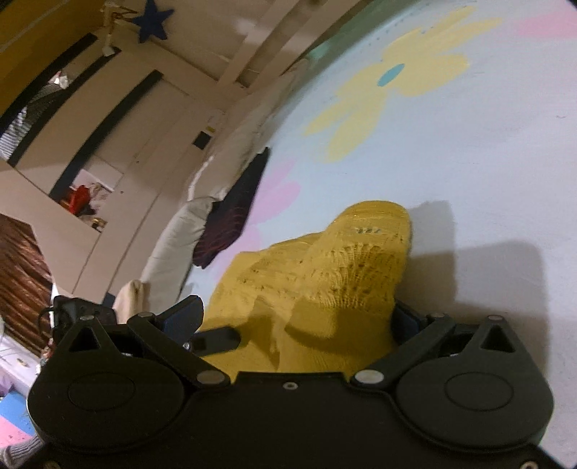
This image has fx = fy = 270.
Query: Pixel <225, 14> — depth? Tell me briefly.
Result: Measured from the camera, pixel <225, 14> is 77.3cm away.
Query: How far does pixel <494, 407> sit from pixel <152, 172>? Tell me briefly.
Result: The 3D distance between pixel <152, 172> and pixel <494, 407> comes to 110.8cm.
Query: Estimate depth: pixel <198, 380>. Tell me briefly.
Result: The estimated depth of pixel <198, 380> from the camera is 5.5cm.
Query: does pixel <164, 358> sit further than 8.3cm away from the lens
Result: no
